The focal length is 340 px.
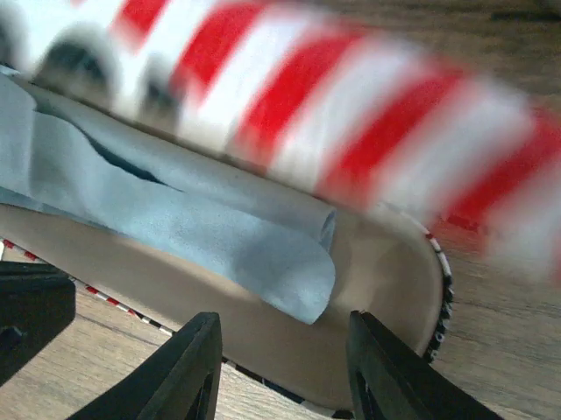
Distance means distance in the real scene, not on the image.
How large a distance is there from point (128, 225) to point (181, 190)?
0.072ft

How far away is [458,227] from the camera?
9.5 centimetres

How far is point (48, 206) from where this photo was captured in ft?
0.397

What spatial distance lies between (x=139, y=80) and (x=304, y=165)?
0.216ft

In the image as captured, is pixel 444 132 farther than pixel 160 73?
No

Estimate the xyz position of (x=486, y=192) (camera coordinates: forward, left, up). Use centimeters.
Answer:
(9.2, -5.6, 0.5)

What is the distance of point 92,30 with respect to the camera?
121mm

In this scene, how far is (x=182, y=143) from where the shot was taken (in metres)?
0.116

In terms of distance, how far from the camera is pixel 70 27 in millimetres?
123

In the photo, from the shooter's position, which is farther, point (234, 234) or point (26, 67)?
point (26, 67)

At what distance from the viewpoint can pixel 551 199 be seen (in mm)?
87

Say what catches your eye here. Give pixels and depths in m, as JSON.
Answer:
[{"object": "red-striped lid", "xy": [351, 105], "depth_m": 0.099}]

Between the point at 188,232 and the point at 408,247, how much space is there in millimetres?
64

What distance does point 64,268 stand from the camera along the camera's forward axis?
0.373ft

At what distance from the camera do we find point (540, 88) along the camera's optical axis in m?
0.085

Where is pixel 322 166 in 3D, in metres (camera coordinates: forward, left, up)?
(0.103, -0.013, 0.013)

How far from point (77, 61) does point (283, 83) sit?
80mm
